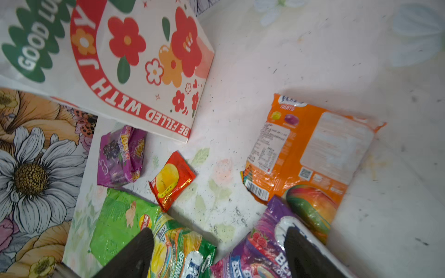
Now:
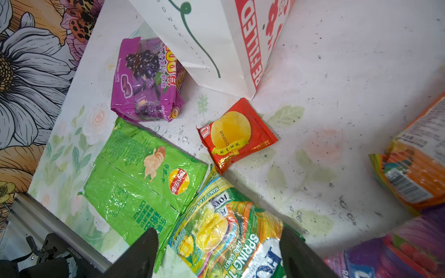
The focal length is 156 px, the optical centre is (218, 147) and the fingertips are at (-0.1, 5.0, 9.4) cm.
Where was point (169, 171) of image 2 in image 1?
[138, 218]
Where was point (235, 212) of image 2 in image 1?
[170, 238]
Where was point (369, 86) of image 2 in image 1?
[241, 122]
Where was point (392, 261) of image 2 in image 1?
[248, 247]
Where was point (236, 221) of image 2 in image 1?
[171, 244]
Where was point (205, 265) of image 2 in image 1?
out of view
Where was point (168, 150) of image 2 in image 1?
[137, 202]
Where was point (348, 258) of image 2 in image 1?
[231, 253]
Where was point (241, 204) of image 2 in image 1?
[173, 231]
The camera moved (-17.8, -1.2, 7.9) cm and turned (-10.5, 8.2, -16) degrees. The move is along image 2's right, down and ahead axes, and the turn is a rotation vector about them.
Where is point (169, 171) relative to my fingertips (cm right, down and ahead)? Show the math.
In image 1: (138, 218)
Lens distortion: small
With the camera's turn undone = (138, 218) rotated by (10.5, -8.2, 16) degrees = (99, 163)
Disparity in x = 99 − 169 = -70 px
Pixels from centre = 99 − 218 = -119 px
Depth = (focal length × move right − pixels from centre × move ahead) ÷ disparity = (156 × (-17.8) − (-119) × 7.9) ÷ (-70) = (-2776.8 − (-940.1)) ÷ (-70) = -1836.7 ÷ (-70) = 26.2 cm
Right of the camera ≈ -8.2 cm
Down from the camera ≈ 3.9 cm
Offset = (right, down, depth) − fingertips = (-8.2, 3.9, 26.2) − (-0.1, 5.0, 9.4) = (-8.1, -1.1, 16.8) cm
Between the fingers? no
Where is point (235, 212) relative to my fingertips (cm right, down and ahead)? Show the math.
In image 1: (170, 238)
Lens distortion: small
With the camera's turn undone = (170, 238) rotated by (10.5, -8.2, 16) degrees = (130, 189)
Disparity in x = 130 − 235 = -105 px
Pixels from centre = 130 − 218 = -88 px
Depth = (focal length × move right − pixels from centre × move ahead) ÷ disparity = (156 × (-17.8) − (-88) × 7.9) ÷ (-105) = (-2776.8 − (-695.2)) ÷ (-105) = -2081.6 ÷ (-105) = 19.8 cm
Right of the camera ≈ 2.2 cm
Down from the camera ≈ 7.8 cm
Offset = (right, down, depth) − fingertips = (2.2, 7.8, 19.8) − (-0.1, 5.0, 9.4) = (2.3, 2.8, 10.4) cm
Between the fingers? no
